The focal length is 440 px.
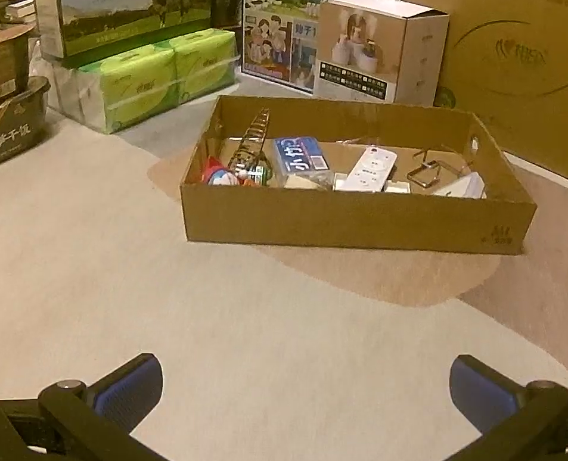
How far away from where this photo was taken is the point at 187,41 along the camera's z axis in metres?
0.65

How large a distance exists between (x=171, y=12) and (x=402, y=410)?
64.6 centimetres

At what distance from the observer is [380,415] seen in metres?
0.28

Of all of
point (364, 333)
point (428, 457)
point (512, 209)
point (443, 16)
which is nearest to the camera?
point (428, 457)

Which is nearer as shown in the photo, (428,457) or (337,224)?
(428,457)

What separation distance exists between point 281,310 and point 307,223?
3.36 inches

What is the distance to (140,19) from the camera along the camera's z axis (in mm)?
600

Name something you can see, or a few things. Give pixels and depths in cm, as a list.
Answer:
- white box (381, 46): 50.8 cm
- white remote (369, 169): 48.7 cm
- big cardboard box (545, 34): 47.3 cm
- blue pack (298, 159): 47.9 cm
- shallow cardboard tray (354, 224): 39.6 cm
- round toy (216, 174): 39.5 cm

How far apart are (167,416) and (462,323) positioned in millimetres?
246

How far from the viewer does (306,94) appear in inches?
28.21

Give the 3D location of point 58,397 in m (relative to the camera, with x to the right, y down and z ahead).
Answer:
(-0.049, 0.035, 0.083)

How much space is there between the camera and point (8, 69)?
0.49 m

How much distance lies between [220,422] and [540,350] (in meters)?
0.27

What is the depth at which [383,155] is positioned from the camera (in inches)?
20.41

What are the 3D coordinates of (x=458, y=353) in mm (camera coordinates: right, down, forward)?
(137, 97, 323)

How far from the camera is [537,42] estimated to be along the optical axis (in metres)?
0.49

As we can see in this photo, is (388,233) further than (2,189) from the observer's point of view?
No

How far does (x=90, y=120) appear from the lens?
600 mm
